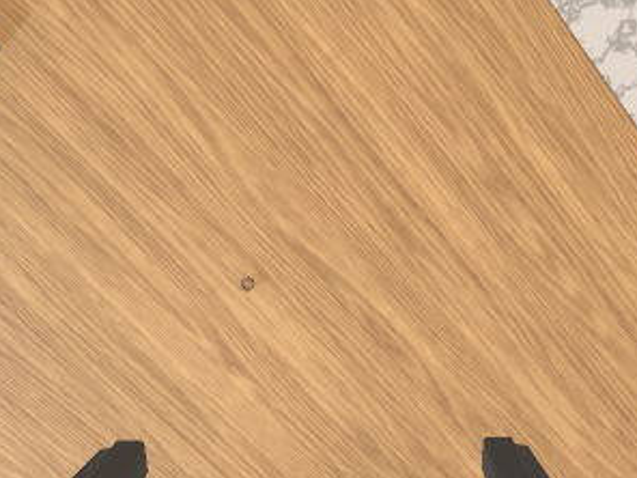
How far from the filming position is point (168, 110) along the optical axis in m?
0.379

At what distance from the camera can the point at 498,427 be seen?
1.359ft

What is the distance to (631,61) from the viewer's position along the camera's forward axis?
98.2 centimetres

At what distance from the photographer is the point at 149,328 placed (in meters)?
0.414

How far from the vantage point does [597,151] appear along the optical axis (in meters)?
0.365

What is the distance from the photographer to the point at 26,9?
0.372m

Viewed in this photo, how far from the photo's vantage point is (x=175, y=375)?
42.1 centimetres

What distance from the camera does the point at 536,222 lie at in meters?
0.378
